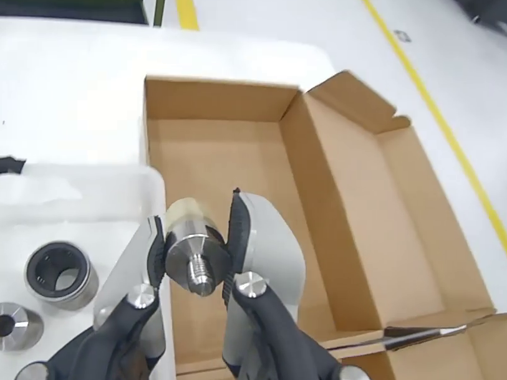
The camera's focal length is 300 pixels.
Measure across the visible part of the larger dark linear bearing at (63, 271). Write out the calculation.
Physical size ≈ 4.9 cm
Edges: (52, 303), (73, 245)
Size in the image = √((73 - 52)² + (303 - 245)²) = 62 px
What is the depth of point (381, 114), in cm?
46.2
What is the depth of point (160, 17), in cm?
94.7
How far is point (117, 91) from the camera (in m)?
0.41
